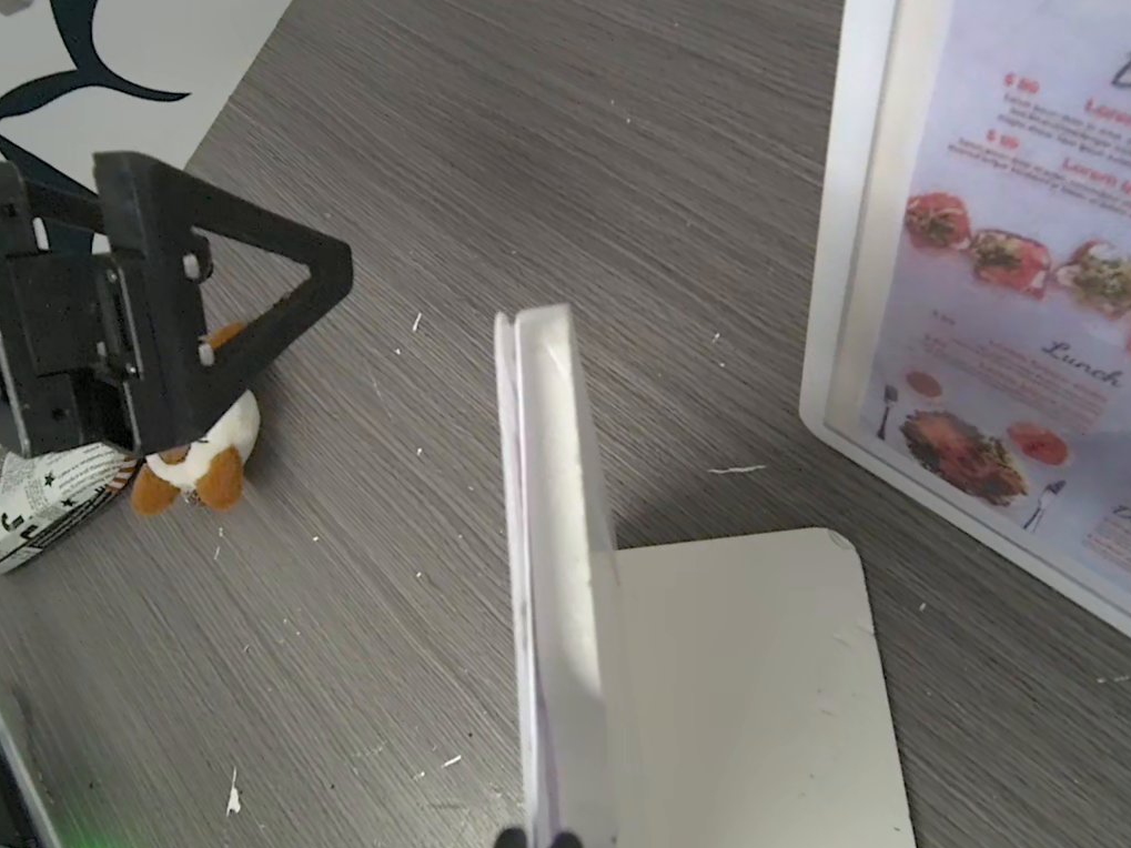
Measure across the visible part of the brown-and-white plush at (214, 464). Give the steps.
Actual span ~ 7.8 cm
Edge pixels: (142, 513), (257, 436)
Span in the image = sqrt((257 - 142)**2 + (513 - 436)**2) = 138 px
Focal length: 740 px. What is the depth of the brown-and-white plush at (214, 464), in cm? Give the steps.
Depth = focal length * actual span / span in the image = 740 * 7.8 / 138 = 41.8 cm
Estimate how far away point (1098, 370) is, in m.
0.171
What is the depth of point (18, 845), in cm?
41.8
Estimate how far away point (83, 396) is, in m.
0.189
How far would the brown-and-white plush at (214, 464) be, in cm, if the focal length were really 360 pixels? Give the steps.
Depth = focal length * actual span / span in the image = 360 * 7.8 / 138 = 20.3 cm
